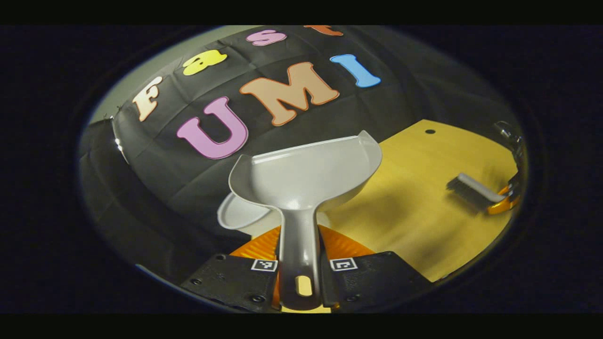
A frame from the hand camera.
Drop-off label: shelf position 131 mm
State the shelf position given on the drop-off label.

131 mm

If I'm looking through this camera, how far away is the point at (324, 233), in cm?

11.1 centimeters or so.

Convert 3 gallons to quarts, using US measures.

12 quarts

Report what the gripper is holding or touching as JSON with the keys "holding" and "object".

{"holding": true, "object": "grey dustpan"}

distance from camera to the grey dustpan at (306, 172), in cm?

19.8 centimeters from the camera.

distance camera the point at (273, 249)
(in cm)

9.0 centimeters from the camera.

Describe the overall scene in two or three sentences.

A fisheye view shows a gripper with orange fingers and a grey dustpan in front of it, beside a yellow tabletop. Behind it hangs a dark cloth with colourful letters spelling "Fast UMI". A blurry dark-grey and orange object is at the right edge of the table.

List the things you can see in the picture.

A grey dustpan, a gripper with orange fingers and two square markers, a yellow tabletop, a dark cloth with colourful letters, a pale rounded object and a blurry grey and orange object.

